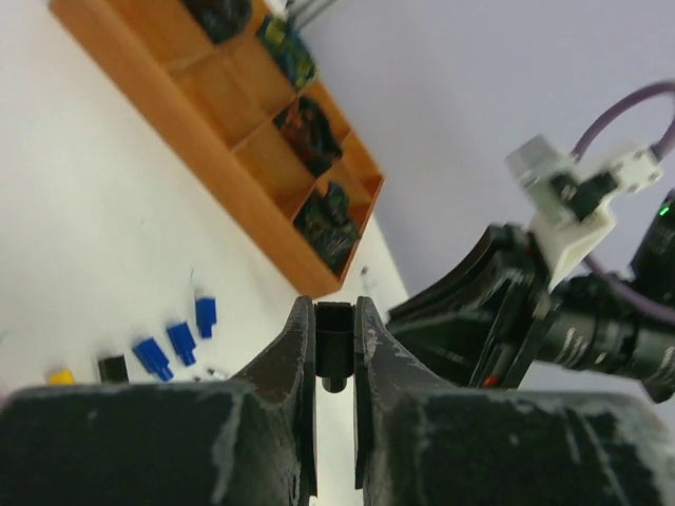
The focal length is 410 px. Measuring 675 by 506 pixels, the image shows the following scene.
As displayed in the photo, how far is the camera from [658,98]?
51.8cm

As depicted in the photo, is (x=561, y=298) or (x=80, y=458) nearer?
(x=80, y=458)

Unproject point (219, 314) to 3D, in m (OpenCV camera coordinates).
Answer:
(-0.108, 0.054, 0.357)

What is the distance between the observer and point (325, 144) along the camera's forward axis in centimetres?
48.9

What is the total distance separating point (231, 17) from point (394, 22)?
345 millimetres

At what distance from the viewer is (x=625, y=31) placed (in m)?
0.519

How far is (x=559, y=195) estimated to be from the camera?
0.668ft

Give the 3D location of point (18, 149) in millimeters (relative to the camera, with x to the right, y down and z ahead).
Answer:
(-218, -69, 272)

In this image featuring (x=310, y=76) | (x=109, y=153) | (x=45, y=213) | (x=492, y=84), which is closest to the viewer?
(x=45, y=213)

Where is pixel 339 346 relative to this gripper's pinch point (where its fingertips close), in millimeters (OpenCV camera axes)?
(1, 10, -20)

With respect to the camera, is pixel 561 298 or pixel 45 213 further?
pixel 45 213

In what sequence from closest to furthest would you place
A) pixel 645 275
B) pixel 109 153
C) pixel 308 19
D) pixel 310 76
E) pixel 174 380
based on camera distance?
pixel 645 275, pixel 174 380, pixel 109 153, pixel 310 76, pixel 308 19

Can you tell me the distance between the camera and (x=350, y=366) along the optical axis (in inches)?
5.19

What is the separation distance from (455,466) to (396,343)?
0.070 meters

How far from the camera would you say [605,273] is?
24.8 centimetres

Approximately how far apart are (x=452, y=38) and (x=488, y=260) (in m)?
0.492

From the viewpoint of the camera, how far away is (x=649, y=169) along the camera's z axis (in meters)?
0.183

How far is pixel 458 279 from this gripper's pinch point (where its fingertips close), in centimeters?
14.0

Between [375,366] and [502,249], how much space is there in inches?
7.51

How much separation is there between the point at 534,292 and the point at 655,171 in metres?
0.080

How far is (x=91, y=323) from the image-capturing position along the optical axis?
0.892 ft

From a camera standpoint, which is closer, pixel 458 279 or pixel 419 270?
pixel 458 279

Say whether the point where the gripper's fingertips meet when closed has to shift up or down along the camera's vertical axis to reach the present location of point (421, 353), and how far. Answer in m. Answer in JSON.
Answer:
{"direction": "down", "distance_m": 0.049}

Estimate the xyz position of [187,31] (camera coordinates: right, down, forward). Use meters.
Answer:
(-0.148, -0.209, 0.385)

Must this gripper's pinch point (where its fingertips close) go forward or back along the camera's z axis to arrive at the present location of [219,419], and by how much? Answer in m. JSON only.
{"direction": "back", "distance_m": 0.116}

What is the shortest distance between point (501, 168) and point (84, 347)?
0.574m

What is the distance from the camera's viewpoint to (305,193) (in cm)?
45.4
